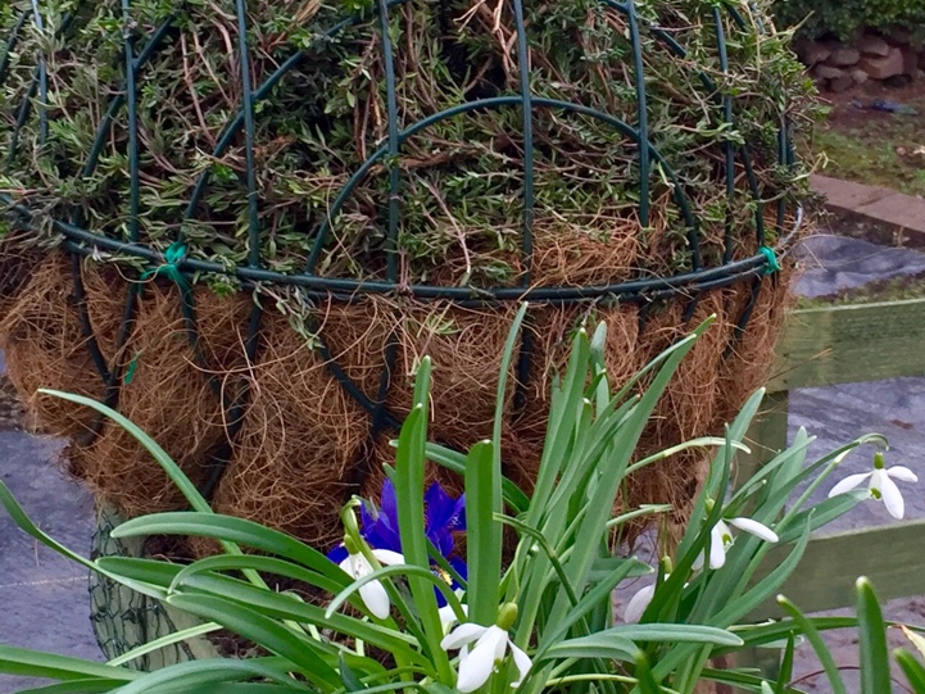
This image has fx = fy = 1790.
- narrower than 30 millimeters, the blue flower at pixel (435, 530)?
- no
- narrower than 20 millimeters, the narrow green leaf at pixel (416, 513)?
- yes
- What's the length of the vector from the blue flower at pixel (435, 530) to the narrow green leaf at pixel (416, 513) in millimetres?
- 67 millimeters
